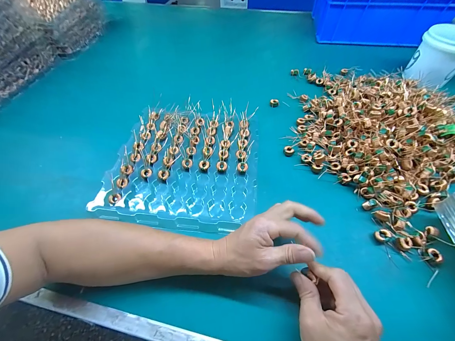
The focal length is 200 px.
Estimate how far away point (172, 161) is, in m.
0.41
